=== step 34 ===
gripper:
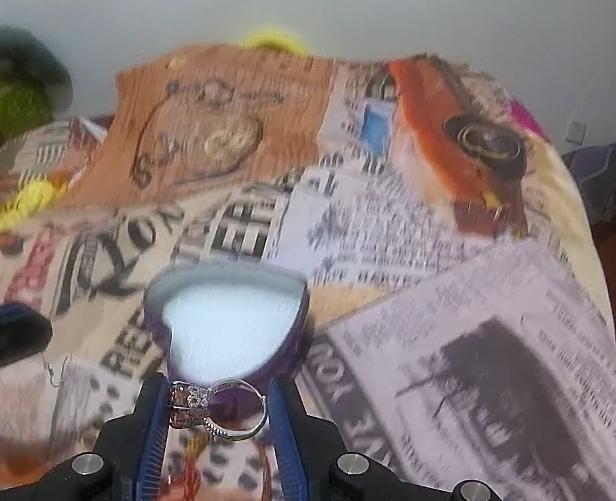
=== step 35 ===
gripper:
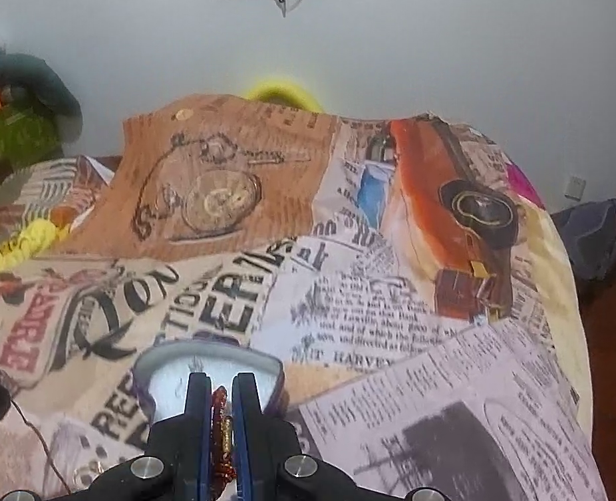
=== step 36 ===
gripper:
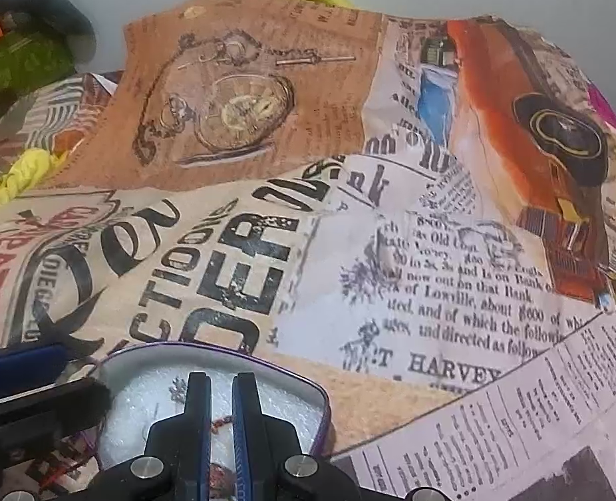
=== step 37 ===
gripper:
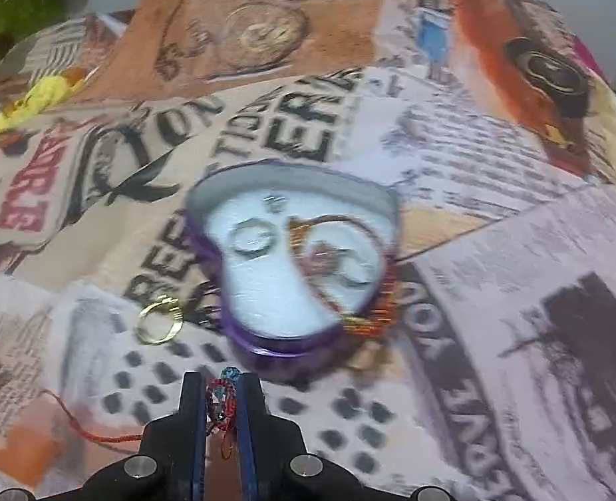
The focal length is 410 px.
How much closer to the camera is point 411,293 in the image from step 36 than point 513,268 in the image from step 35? 35.5 cm
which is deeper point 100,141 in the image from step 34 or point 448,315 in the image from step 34 Point 100,141 in the image from step 34
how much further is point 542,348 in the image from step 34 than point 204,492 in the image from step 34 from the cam 6.3 cm
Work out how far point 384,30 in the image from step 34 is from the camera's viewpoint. 126.3 cm
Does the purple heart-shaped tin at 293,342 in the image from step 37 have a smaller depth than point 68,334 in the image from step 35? Yes
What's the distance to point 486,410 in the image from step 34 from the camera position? 20.1 cm
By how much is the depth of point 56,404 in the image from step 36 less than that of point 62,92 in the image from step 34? 139.4 cm
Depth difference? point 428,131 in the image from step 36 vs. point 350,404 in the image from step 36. 25.8 cm
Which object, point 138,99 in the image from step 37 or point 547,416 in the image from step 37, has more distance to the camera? Point 138,99 in the image from step 37
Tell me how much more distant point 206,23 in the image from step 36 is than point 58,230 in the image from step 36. 22.0 cm
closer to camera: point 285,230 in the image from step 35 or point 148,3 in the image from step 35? Point 285,230 in the image from step 35
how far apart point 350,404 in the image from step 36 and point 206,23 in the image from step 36 54.6 cm
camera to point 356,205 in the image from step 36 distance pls 29.0 cm
